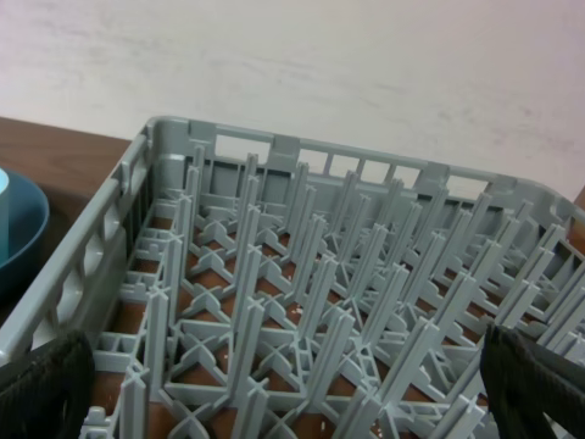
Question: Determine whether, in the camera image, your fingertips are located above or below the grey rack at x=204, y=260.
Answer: The fingertips appear below the grey rack at x=204, y=260 in the camera image.

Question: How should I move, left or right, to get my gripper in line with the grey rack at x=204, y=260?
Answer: Left, no doubt.

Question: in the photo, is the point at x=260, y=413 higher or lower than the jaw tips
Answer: The point at x=260, y=413 is lower in the photo.

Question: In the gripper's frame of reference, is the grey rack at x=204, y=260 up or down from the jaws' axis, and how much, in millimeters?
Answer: Move the gripper 114 mm down.

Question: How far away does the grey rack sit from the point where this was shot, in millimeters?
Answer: The grey rack sits about 362 mm away.

